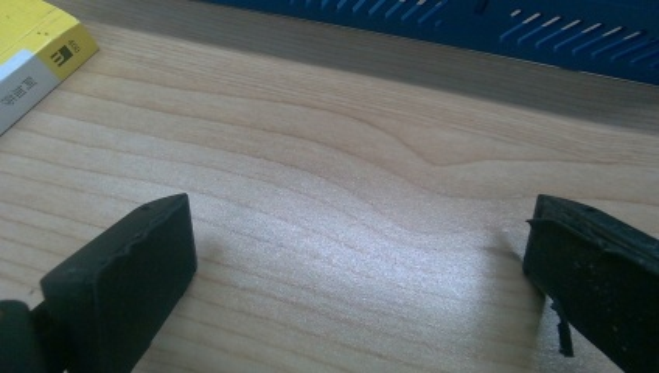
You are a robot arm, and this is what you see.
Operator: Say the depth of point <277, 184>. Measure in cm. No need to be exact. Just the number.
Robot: 11
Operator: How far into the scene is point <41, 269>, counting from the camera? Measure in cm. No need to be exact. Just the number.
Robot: 10
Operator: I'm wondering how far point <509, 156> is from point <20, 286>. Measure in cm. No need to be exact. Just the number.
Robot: 15
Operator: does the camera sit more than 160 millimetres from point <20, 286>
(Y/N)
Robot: N
